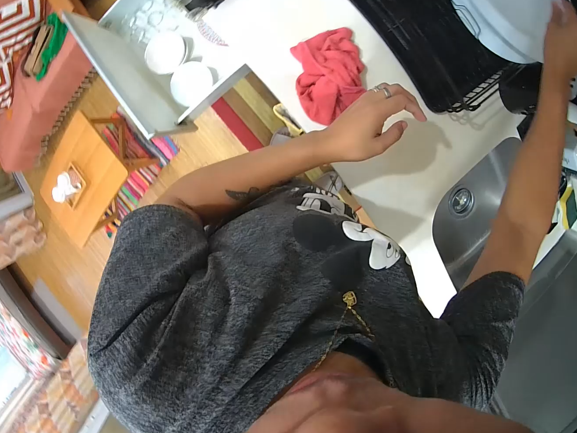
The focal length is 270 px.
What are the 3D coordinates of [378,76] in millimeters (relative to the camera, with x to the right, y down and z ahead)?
(176, -265, 445)

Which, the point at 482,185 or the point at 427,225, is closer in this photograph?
the point at 427,225

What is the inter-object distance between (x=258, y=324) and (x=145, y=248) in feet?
0.390

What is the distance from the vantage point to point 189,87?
2.400 ft

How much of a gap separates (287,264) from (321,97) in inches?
13.46

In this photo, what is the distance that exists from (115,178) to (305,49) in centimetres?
99.7

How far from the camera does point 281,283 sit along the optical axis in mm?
210

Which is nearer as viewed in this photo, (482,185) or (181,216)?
(181,216)

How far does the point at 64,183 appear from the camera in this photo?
0.916 meters

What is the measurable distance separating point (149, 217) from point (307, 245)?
0.511ft

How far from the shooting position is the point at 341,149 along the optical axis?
1.002 ft

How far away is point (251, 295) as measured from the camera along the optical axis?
0.620ft

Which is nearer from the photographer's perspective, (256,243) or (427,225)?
(256,243)

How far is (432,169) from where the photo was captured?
49.8cm

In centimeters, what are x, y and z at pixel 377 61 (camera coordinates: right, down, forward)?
(17.5, -29.3, 43.4)

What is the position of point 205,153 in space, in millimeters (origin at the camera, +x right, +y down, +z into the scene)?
(-440, -334, 1366)

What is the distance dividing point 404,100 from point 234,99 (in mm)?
1210

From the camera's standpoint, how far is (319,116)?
0.464 meters

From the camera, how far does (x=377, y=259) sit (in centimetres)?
24.9

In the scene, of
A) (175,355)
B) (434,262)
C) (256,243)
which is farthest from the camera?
(434,262)

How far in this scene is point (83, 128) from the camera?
0.951 metres

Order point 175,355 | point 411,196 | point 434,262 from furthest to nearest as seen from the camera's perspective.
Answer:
point 434,262 > point 411,196 > point 175,355

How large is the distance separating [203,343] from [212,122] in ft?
4.462
